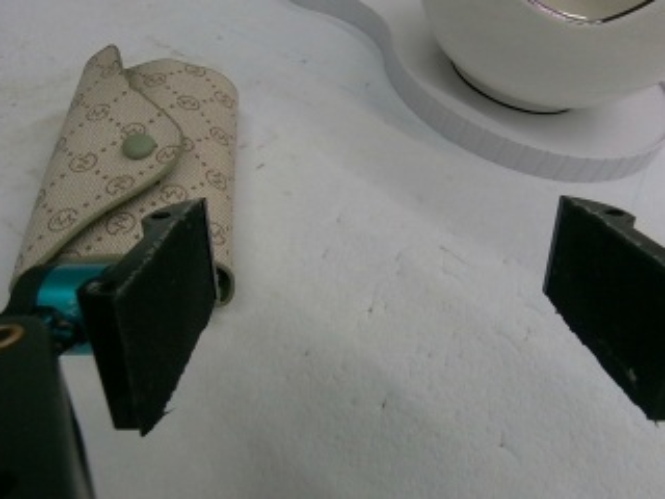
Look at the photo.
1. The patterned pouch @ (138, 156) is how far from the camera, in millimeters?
Roughly 143 mm
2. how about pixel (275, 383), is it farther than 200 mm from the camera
No
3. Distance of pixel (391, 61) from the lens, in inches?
Roughly 9.6 in
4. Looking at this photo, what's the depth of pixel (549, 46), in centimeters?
Roughly 17.6 cm
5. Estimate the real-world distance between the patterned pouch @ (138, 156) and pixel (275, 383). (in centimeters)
Roughly 8.3 cm
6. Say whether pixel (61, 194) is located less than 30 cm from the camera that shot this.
Yes
